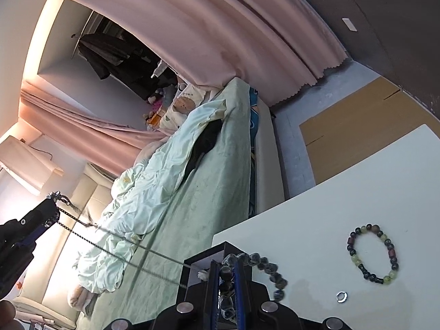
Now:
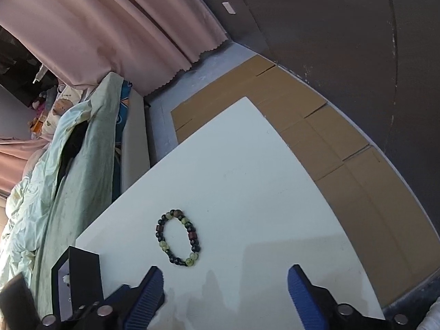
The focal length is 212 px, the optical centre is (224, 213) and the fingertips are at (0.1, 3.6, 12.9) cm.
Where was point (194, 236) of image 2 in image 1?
[394, 254]
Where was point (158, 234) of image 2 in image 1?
[350, 247]
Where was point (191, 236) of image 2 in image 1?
[391, 254]
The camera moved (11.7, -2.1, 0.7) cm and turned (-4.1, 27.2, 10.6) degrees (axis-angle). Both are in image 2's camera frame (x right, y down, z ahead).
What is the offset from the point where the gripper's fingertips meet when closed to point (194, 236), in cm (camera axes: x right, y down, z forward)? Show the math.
Same point in image 1: (394, 254)
Lens distortion: too large to triangulate
Depth by eye: about 22.1 cm
Right of the camera = (x - centre x) * depth / focal length = (194 - 224) * 22.1 / 212 = -3.1 cm
Down from the camera = (y - centre y) * depth / focal length = (236 - 213) * 22.1 / 212 = 2.4 cm
Offset = (right, down, depth) - fingertips = (-3.1, 2.4, 22.1) - (0.1, 3.6, 12.9) = (-3.2, -1.2, 9.2) cm
Would closing now pinch that exact spot? no
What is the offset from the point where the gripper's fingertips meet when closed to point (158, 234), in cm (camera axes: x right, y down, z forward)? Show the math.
Same point in image 1: (350, 247)
Lens distortion: too large to triangulate
Depth by eye: about 24.9 cm
Right of the camera: about -8.1 cm
Down from the camera: about 2.5 cm
Offset = (right, down, depth) - fingertips = (-8.1, 2.5, 24.9) - (0.1, 3.6, 12.9) = (-8.2, -1.1, 12.0) cm
Would closing now pinch that exact spot? no
